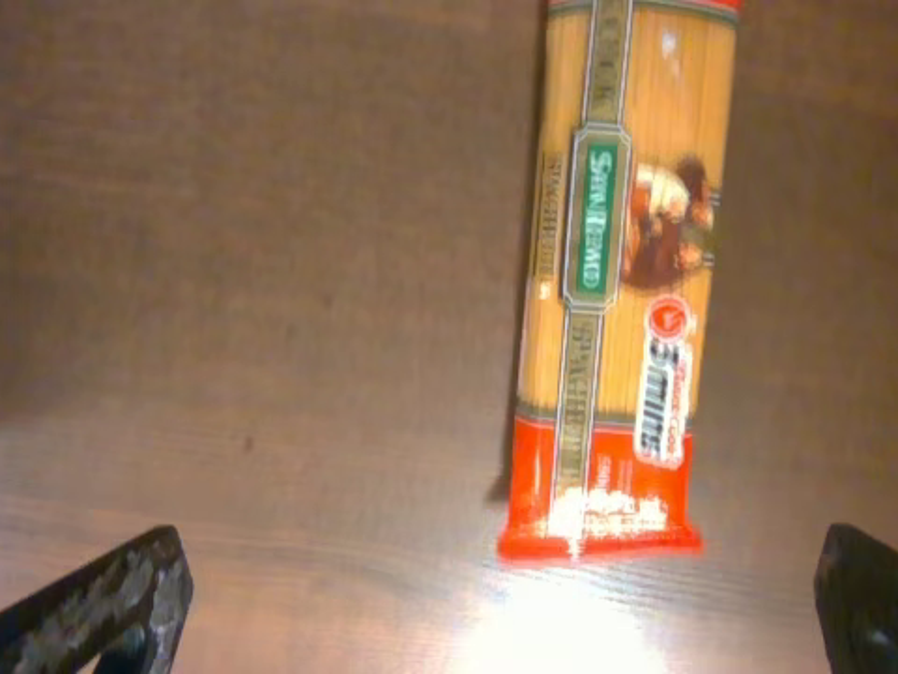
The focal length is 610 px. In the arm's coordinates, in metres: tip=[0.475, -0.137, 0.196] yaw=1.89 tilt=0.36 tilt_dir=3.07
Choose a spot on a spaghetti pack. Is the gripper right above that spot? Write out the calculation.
Spaghetti pack: at (610, 281)
Where the gripper would land: (449, 367)
Offset right in the picture ≈ 0.070 m
Offset up in the picture ≈ 0.042 m
Picture right, in the arm's axes = (cos(yaw), sin(yaw)) = (cos(1.89), sin(1.89)) = (-0.314, 0.949)
Picture up, in the arm's axes = (-sin(yaw), cos(yaw)) = (-0.949, -0.314)
Move = offset right × picture right + offset up × picture up = 0.070 × (-0.314, 0.949) + 0.042 × (-0.949, -0.314) = (-0.062, 0.053) m
New position = tip + move = (0.475, -0.137) + (-0.062, 0.053) = (0.413, -0.084) m
Length of the move = √((-0.062)² + 0.053²) = 0.082 m
Lined up (within 0.02 m)? 0.082 ≥ 0.02, so no
